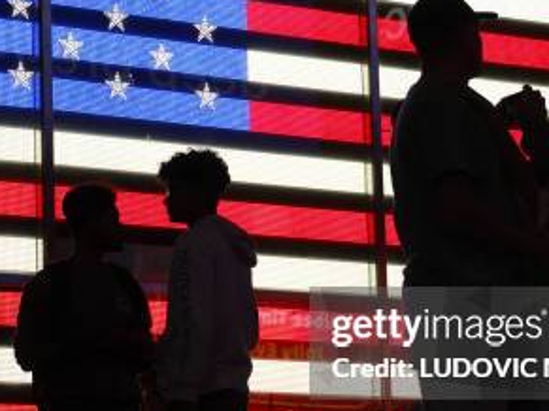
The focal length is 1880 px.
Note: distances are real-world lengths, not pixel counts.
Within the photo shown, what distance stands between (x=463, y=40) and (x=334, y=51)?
460 cm

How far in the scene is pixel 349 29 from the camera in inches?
380

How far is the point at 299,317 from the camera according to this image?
9156 mm

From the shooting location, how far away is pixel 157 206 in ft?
29.1

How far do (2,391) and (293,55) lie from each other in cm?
233

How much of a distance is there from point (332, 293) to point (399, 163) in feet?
14.7

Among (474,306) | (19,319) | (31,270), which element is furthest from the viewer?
(31,270)

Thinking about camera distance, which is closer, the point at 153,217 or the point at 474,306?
the point at 474,306

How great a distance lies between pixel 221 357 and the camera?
22.1 feet

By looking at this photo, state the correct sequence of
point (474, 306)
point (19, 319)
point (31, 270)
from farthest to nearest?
1. point (31, 270)
2. point (19, 319)
3. point (474, 306)

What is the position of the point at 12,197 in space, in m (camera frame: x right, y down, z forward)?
(-1.18, -0.04, 8.43)

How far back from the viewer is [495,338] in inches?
184

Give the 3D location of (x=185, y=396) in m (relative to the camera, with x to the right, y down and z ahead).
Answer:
(-0.31, 0.68, 6.65)

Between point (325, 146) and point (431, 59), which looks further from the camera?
point (325, 146)

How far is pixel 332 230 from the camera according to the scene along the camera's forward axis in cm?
939

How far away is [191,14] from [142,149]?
75 centimetres

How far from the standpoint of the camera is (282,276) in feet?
30.0

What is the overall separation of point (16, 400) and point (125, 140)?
136cm

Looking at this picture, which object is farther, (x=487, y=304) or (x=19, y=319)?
(x=19, y=319)

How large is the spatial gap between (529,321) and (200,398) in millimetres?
2073

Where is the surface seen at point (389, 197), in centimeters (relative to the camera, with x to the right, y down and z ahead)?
(59, -4, 966)

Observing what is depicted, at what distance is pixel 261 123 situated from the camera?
9.24 meters

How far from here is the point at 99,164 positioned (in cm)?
873
